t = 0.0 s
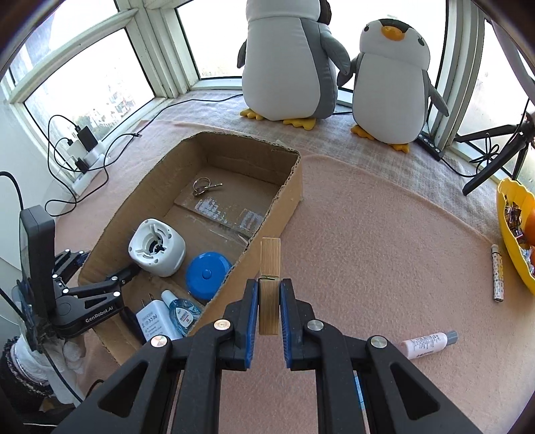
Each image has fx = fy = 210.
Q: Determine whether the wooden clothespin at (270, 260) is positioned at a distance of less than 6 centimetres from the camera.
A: no
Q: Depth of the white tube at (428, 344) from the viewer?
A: 12.6 centimetres
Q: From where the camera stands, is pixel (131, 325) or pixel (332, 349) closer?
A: pixel (332, 349)
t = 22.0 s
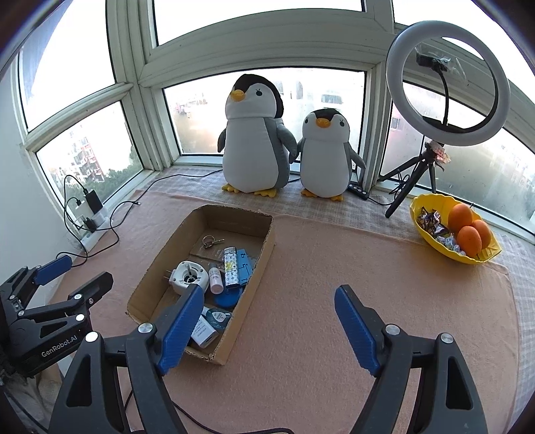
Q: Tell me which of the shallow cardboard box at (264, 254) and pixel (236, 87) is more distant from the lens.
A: pixel (236, 87)
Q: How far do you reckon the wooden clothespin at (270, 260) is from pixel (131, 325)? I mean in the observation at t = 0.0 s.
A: 18.4 centimetres
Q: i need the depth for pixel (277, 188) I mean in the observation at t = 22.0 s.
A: 53.7 centimetres
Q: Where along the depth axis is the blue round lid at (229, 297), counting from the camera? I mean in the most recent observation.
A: 30.9 centimetres
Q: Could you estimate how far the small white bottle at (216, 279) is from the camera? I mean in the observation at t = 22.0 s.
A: 31.0 centimetres
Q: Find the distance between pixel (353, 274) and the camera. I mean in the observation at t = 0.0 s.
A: 19.2 centimetres
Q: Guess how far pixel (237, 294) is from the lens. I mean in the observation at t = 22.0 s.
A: 31.1 centimetres
